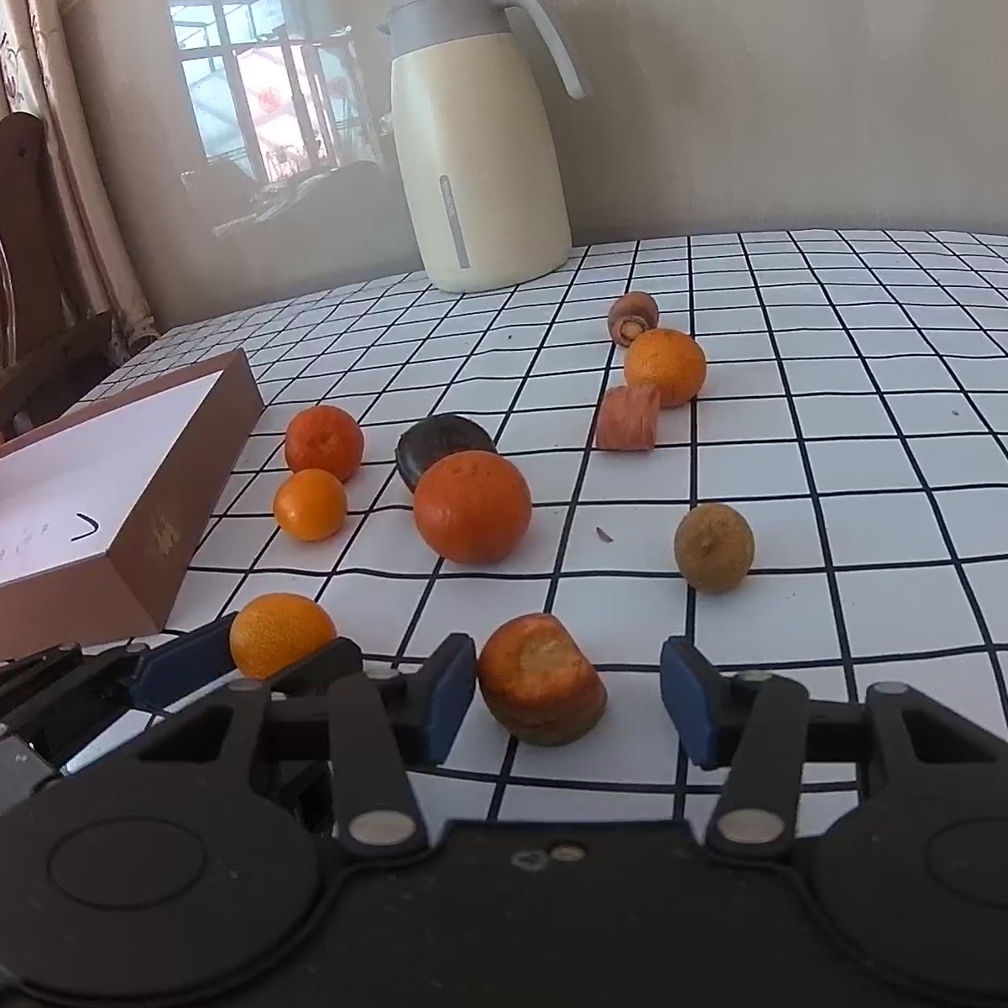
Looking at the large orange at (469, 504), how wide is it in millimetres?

42

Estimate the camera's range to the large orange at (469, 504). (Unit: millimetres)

214

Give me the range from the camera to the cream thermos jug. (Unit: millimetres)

418

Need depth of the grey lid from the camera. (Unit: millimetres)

368

